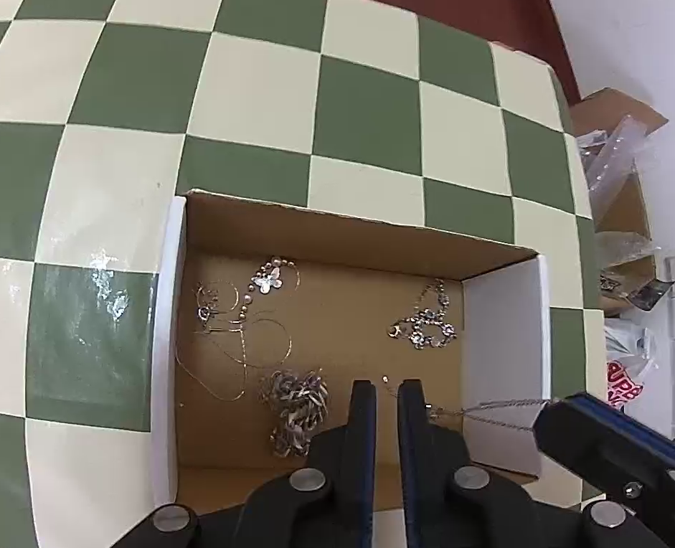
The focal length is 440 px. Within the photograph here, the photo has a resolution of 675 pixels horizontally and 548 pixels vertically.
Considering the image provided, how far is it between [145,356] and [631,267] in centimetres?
86.4

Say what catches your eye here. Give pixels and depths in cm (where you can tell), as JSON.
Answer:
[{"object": "butterfly necklace", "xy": [269, 279]}, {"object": "open cardboard box", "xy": [351, 227], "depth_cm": 18.8}, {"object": "thin silver chain", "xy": [495, 408]}]

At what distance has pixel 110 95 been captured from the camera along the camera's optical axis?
0.22 metres

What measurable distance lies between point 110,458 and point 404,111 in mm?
279

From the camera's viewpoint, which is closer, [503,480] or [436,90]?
[503,480]

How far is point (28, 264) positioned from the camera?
190 millimetres

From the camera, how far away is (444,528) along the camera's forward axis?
6.7cm

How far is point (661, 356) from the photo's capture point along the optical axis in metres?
0.72

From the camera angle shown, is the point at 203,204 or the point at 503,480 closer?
the point at 503,480

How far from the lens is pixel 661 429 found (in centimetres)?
69.4

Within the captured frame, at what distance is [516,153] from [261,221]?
230 millimetres

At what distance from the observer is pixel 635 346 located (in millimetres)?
667

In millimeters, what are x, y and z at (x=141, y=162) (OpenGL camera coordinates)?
(-109, 61, -222)

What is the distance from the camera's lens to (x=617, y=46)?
32.19 inches

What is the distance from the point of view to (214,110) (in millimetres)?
241

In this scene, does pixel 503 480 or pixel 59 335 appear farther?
pixel 59 335

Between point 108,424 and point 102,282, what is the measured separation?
7.2 centimetres

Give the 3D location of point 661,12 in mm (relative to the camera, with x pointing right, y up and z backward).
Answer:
(728, 617, -674)
